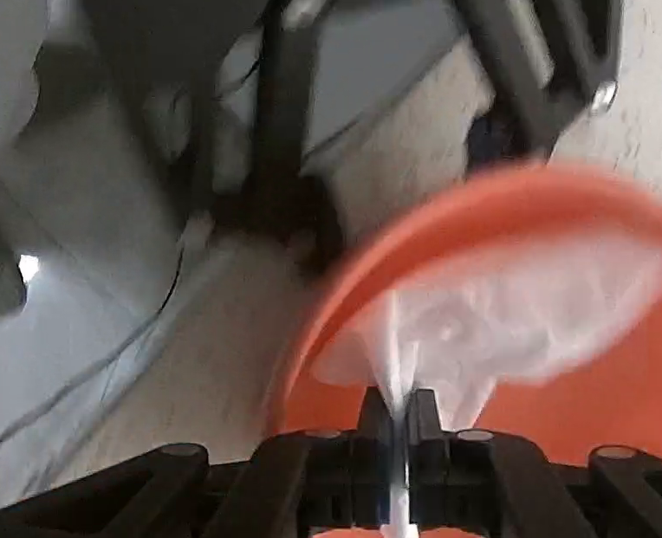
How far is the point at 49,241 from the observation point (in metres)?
0.942

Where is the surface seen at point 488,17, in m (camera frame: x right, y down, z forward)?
(0.036, -0.059, 0.141)

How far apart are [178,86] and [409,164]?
0.108 m

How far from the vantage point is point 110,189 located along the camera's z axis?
0.959 metres

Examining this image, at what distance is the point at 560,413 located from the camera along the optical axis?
8.40 inches

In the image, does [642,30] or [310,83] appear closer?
[310,83]

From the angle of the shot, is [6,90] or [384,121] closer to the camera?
[384,121]

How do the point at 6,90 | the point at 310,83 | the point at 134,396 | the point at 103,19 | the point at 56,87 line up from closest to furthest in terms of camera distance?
the point at 103,19, the point at 310,83, the point at 134,396, the point at 6,90, the point at 56,87

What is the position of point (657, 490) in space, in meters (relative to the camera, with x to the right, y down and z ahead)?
(0.045, 0.031, 0.078)

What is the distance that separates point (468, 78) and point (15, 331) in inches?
35.86

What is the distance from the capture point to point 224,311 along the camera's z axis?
0.208 meters

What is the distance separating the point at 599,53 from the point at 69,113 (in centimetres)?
93.2

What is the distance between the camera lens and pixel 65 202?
0.944 metres

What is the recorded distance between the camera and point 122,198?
964 mm

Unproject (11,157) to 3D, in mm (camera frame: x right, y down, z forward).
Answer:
(-504, -170, 920)

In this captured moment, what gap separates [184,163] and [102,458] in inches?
4.33

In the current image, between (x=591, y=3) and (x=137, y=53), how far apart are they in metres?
0.112

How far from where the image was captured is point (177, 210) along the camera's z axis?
0.508 feet

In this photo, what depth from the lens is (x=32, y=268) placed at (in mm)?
937

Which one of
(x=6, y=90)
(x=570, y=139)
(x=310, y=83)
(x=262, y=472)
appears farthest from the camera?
(x=6, y=90)

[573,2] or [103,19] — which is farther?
[573,2]

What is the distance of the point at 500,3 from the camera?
0.463 feet
